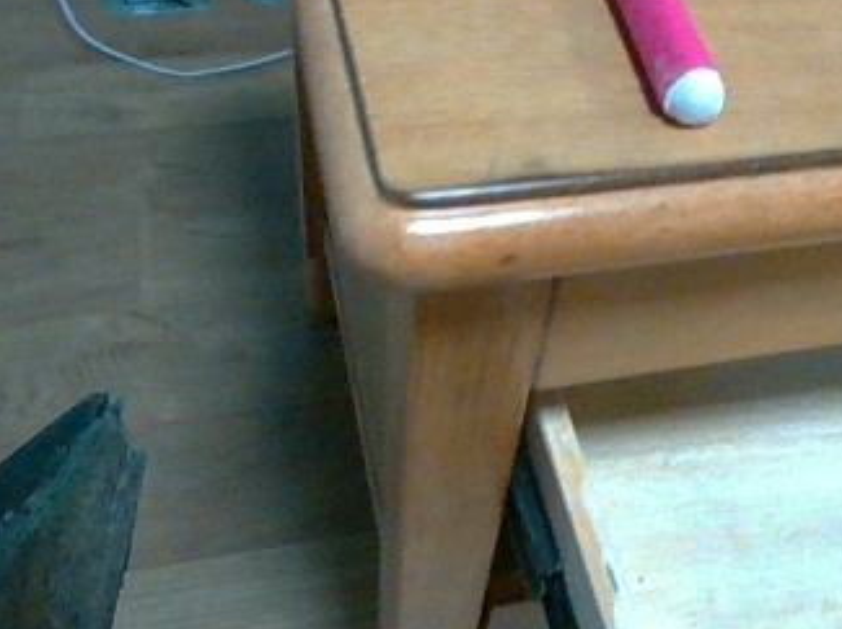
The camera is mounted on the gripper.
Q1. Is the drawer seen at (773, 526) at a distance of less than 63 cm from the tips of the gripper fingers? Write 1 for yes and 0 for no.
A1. 1

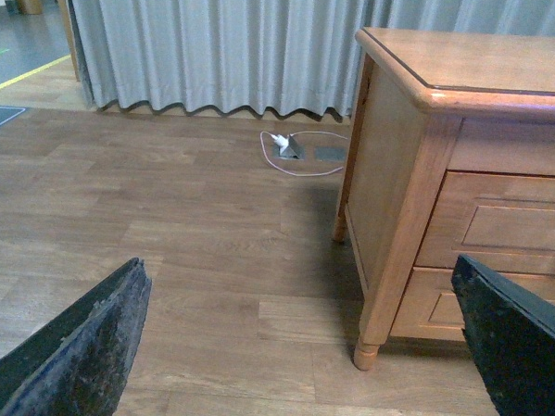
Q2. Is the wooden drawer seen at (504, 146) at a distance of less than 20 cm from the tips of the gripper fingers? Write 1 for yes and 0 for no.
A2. 0

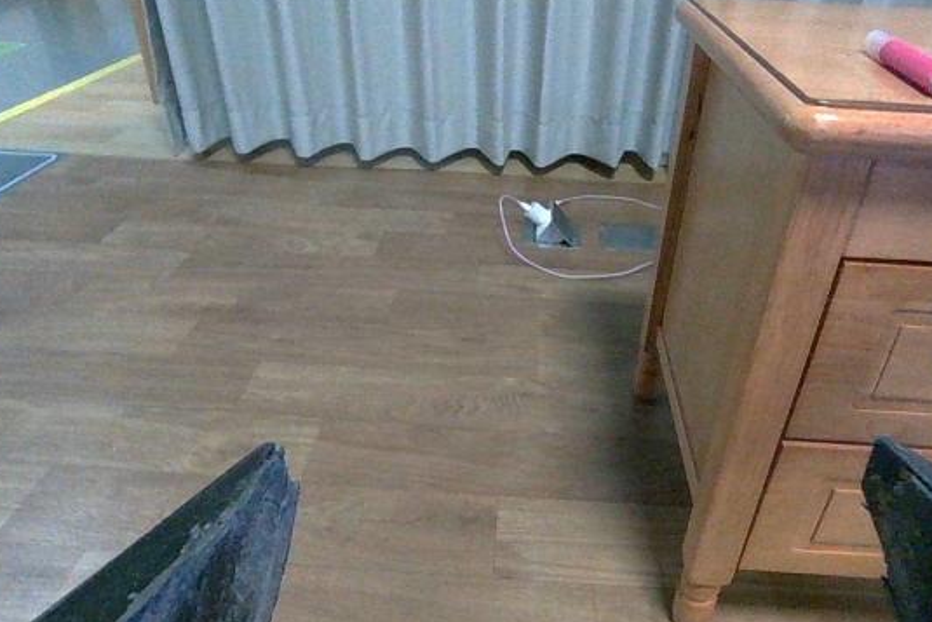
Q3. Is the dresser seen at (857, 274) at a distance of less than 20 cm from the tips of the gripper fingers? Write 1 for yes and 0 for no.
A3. 0

